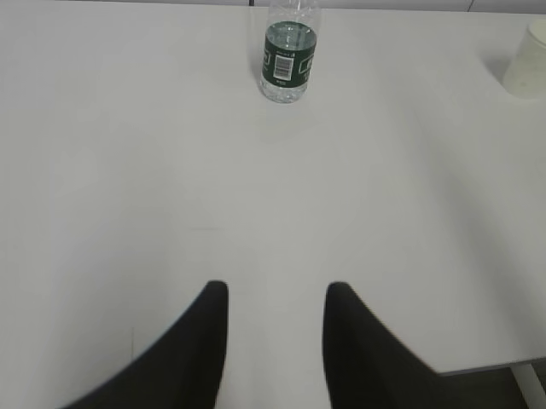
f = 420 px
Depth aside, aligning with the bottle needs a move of 19 millimetres right and 83 millimetres up.
